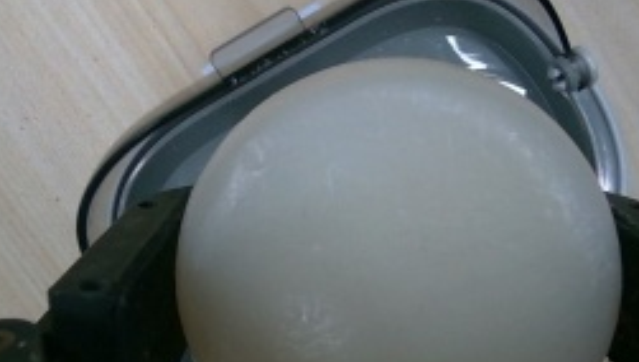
Input: What's the camera's distance to the point at 174,164 in cm?
Output: About 14.6 centimeters
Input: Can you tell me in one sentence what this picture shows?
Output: A large, smooth, off-white rounded object sits between two dark gripper jaws, above a grey container with a clear rim on a light wood-look surface.
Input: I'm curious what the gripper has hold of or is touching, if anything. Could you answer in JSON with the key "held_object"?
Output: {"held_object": "a large, smooth, off-white round object"}
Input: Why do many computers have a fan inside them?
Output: The fan moves air over hot parts such as the processor so they don't overheat.
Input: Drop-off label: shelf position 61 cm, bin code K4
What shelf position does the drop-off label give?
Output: The label gives a shelf position of 61 cm.
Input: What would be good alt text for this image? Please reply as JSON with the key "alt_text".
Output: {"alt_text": "Close-up of a pale round object between dark gripper jaws, with a grey container behind it on a light wood-grain surface"}
